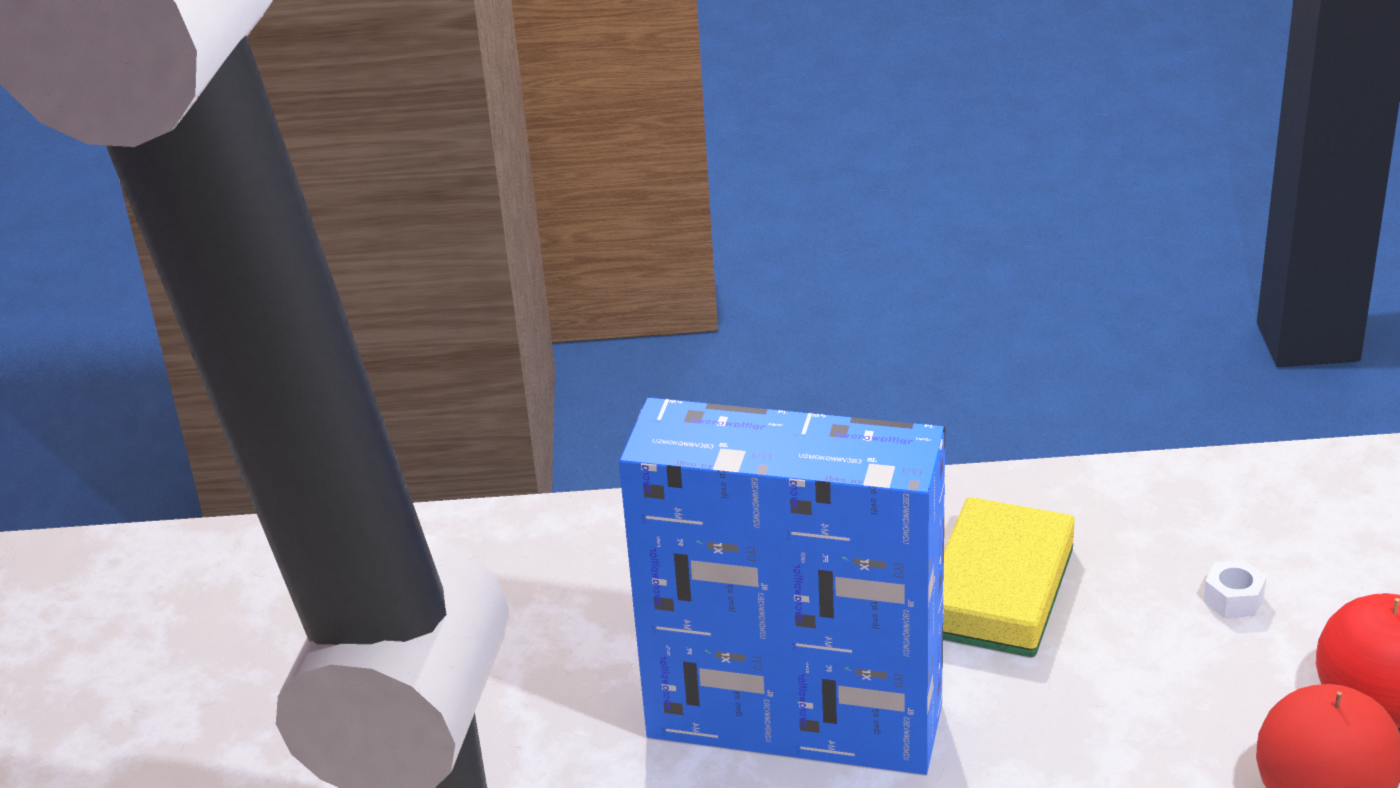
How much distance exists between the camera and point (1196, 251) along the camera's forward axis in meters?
2.774

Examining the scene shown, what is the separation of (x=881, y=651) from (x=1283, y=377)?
1.510 meters

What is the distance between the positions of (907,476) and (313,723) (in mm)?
322

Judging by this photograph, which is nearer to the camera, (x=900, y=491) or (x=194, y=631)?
(x=900, y=491)

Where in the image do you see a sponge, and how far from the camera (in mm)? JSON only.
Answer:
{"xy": [1004, 574], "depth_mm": 1303}

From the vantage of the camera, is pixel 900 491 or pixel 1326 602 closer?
pixel 900 491

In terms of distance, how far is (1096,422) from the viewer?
2.493 m

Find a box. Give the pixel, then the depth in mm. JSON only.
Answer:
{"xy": [788, 581], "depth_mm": 1148}

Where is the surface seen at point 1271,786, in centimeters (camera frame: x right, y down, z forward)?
(30.5, 20.9, 114.8)

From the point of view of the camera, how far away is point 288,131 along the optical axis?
1.981 meters

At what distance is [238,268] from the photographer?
888mm

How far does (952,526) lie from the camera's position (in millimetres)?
1385

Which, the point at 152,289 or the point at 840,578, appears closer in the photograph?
the point at 840,578

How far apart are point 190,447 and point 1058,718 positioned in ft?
3.938

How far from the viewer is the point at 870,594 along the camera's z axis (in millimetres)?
1140

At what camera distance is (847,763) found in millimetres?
1219

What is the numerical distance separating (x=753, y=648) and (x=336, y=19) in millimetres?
942

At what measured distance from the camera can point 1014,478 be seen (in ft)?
4.663

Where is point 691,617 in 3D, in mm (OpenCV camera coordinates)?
(-5, 123, 1181)
